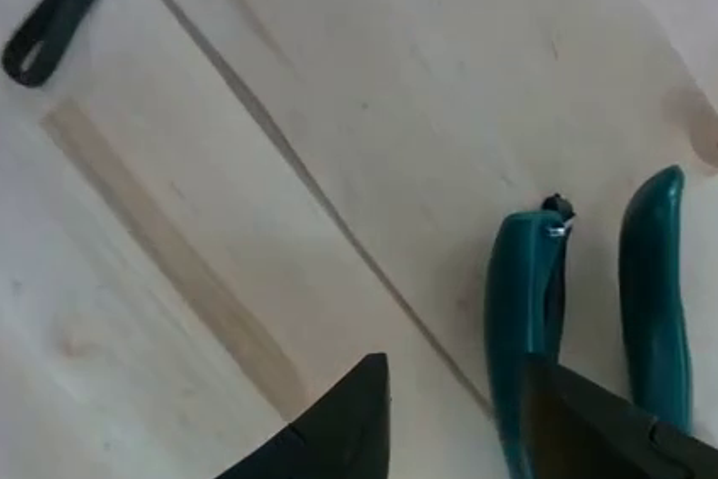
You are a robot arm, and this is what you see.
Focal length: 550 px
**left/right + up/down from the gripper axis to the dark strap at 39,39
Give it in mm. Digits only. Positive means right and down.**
-101, -66

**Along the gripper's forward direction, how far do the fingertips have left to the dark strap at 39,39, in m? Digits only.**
0.049

